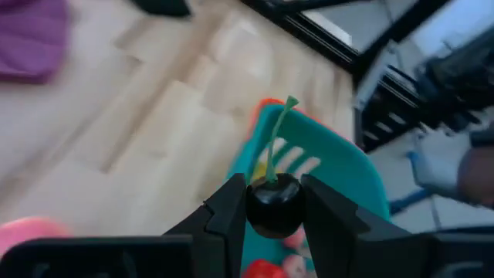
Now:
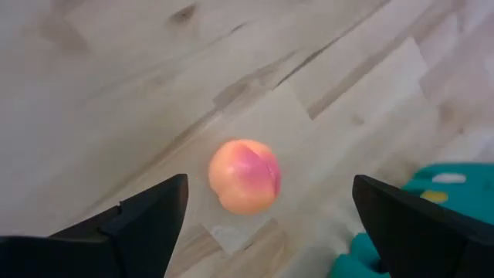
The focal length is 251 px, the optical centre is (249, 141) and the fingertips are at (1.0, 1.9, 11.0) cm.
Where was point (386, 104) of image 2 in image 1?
[179, 131]
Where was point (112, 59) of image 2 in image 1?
out of view
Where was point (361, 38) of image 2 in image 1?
[127, 97]
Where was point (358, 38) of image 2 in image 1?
[124, 98]
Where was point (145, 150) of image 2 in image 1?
out of view
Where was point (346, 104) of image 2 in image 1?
[139, 147]
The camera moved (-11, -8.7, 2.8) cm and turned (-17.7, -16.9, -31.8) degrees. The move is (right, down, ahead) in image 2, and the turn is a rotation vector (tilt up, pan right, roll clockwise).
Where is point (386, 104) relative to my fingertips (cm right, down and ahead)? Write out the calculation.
Match in image 1: (179, 131)
Lens distortion: small
Without the rotation = (179, 131) rotated by (17.7, 16.9, 31.8) degrees = (288, 37)
Disparity in x = 288 - 386 = -98 px
Pixels from centre = 288 - 249 = 39 px
Depth = (focal length * move right - pixels from centre * move ahead) / disparity = (251 * (-11) - 39 * 2.8) / (-98) = (-2761 - 109.2) / (-98) = -2870.2 / (-98) = 29.3 cm
Right of the camera ~ 16.2 cm
Down from the camera ~ -4.3 cm
Offset = (right, down, depth) - fingertips = (16.2, -4.3, 29.3) - (1.0, 1.9, 11.0) = (15.2, -6.2, 18.3) cm
Would closing now pinch that exact spot? no
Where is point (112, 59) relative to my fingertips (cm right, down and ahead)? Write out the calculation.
Match in image 1: out of view, so can't triangulate
Depth by eye ~ 19.1 cm
Right of the camera = (x - centre x) * depth / focal length = (112 - 249) * 19.1 / 251 = -10.4 cm
Down from the camera = (y - centre y) * depth / focal length = (59 - 141) * 19.1 / 251 = -6.2 cm
Offset = (right, down, depth) - fingertips = (-10.4, -6.2, 19.1) - (1.0, 1.9, 11.0) = (-11.4, -8.1, 8.1) cm
Would closing now pinch that exact spot? no
